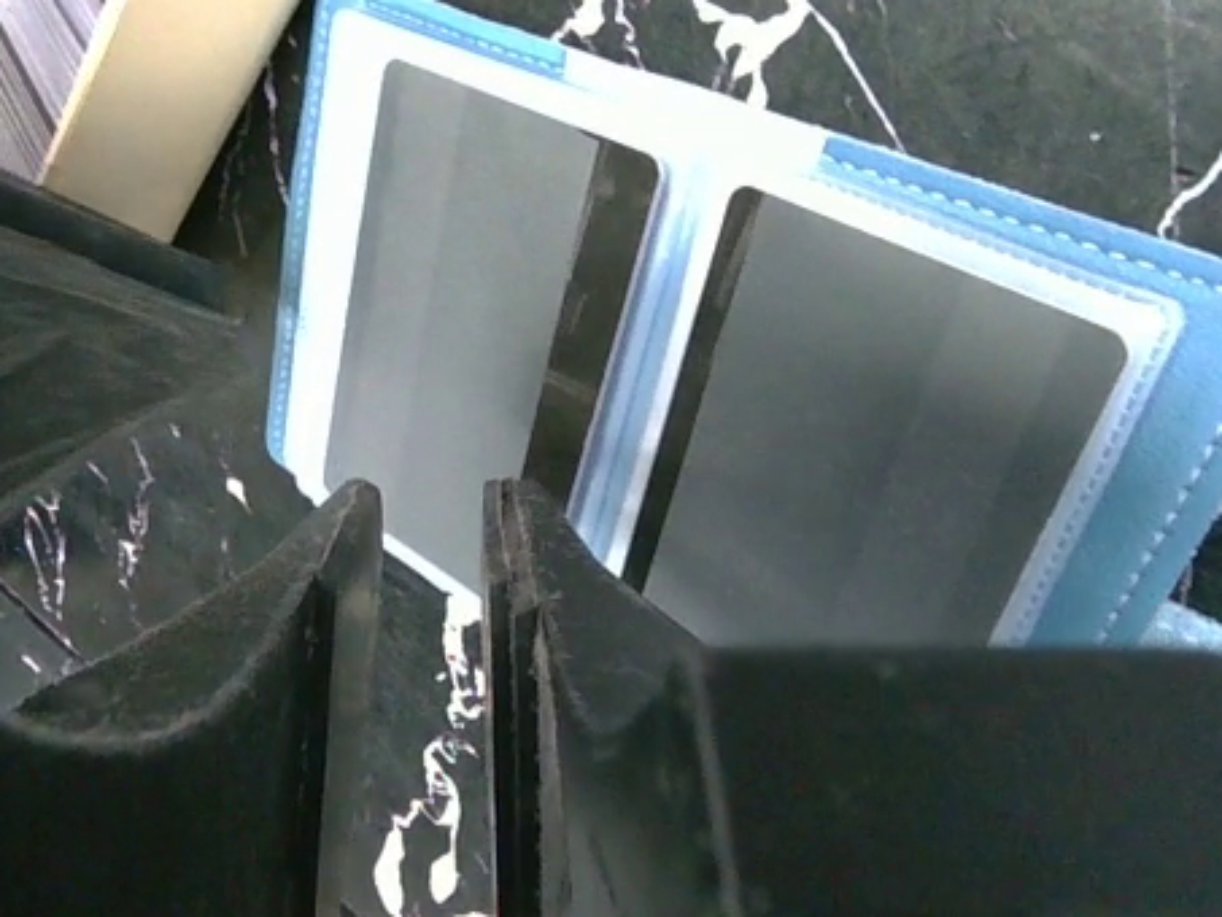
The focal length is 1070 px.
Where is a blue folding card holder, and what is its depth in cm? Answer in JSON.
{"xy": [848, 392], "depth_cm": 14.2}
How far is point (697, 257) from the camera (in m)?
0.152
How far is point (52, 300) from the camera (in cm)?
16.6
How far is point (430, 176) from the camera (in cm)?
18.1
